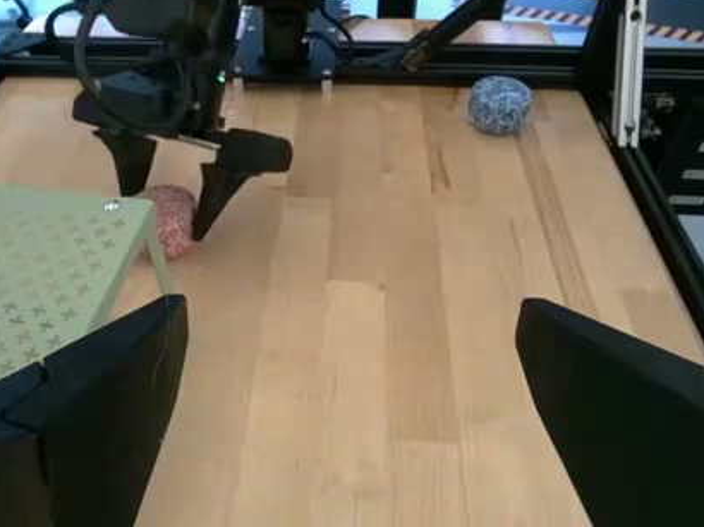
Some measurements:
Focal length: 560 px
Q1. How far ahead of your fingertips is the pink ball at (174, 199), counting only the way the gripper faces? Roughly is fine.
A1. The pink ball at (174, 199) is 36cm ahead.

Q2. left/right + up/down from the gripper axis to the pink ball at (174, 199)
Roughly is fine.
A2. It's 12cm to the left and 9cm down in the gripper's frame.

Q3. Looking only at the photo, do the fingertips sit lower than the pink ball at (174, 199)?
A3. Yes.

